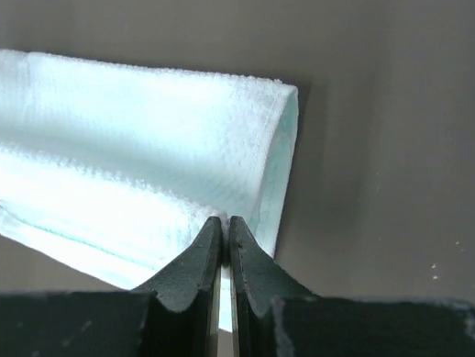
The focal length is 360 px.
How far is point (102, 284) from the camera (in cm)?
25.6
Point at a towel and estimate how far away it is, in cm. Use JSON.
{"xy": [108, 161], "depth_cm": 20.1}
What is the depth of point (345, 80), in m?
0.183
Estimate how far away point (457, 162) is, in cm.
16.3
